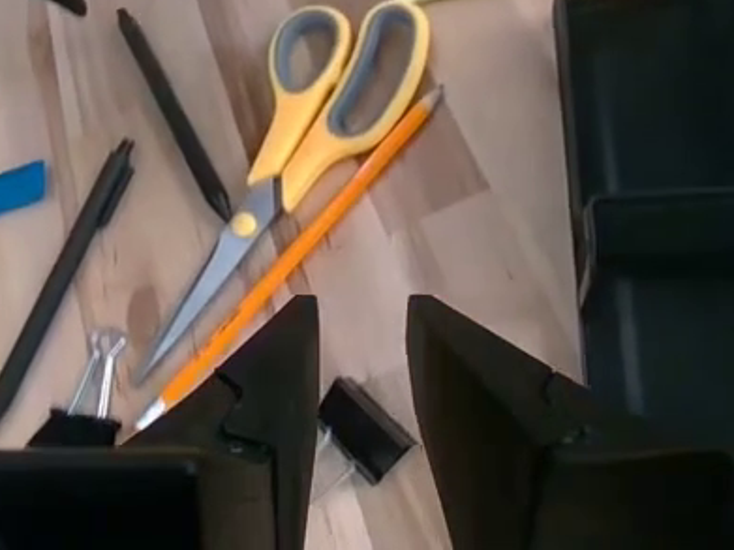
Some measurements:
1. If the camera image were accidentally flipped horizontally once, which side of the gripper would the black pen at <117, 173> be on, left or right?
right
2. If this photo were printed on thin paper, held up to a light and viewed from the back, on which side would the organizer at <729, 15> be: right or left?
left
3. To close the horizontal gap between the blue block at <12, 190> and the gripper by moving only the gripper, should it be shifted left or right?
left
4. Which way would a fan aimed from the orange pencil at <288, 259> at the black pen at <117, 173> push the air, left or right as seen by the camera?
left
